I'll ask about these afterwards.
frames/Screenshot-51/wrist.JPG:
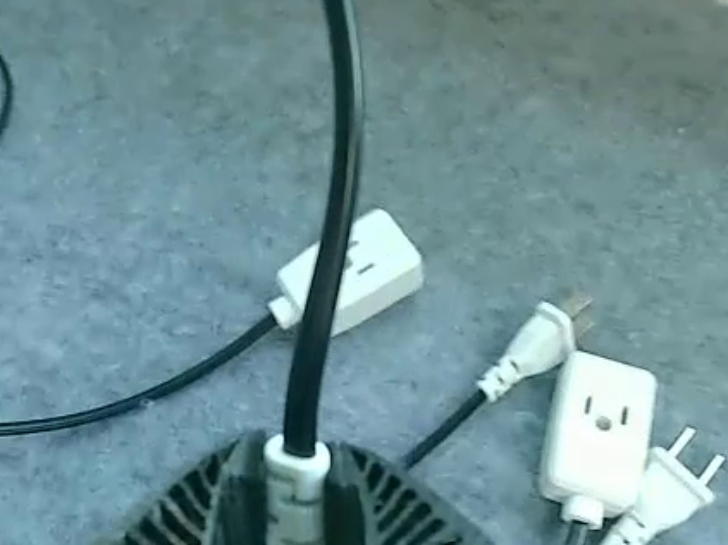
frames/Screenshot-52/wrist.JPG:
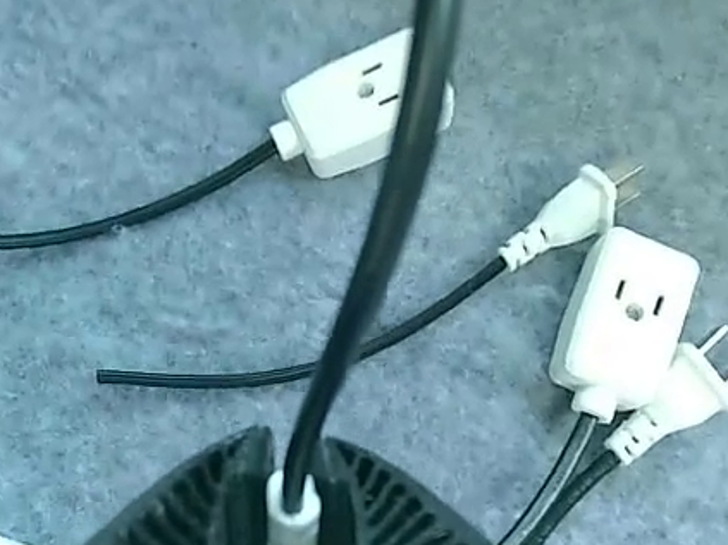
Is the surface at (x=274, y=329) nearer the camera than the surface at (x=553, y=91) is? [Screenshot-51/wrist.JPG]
Yes
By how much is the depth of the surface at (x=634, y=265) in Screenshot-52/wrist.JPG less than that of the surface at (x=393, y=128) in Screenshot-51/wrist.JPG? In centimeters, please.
12.0
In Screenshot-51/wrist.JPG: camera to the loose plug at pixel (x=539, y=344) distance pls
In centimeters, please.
26.8
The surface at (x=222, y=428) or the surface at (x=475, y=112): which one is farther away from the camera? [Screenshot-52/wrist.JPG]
surface at (x=475, y=112)
